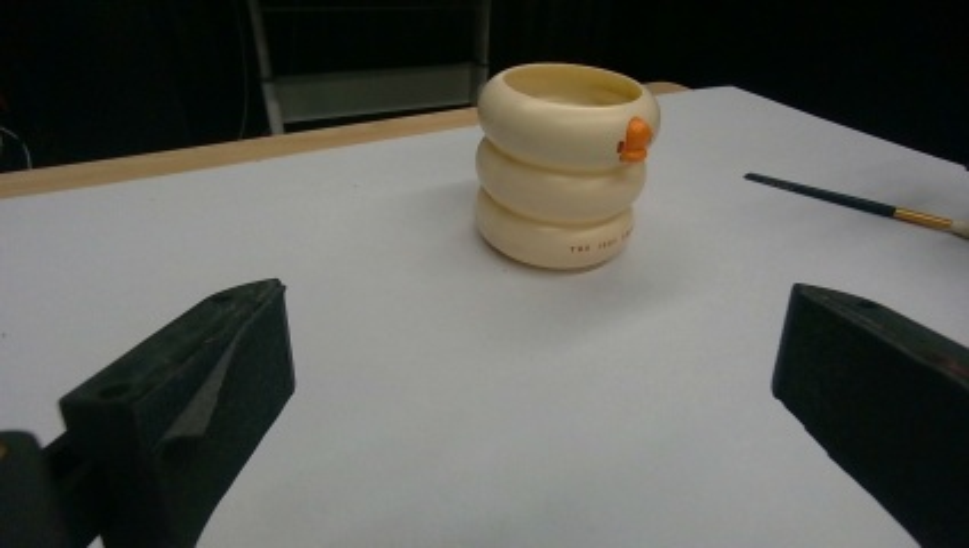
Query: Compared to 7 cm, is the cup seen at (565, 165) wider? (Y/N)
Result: Y
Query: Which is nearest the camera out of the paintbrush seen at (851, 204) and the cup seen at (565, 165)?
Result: cup
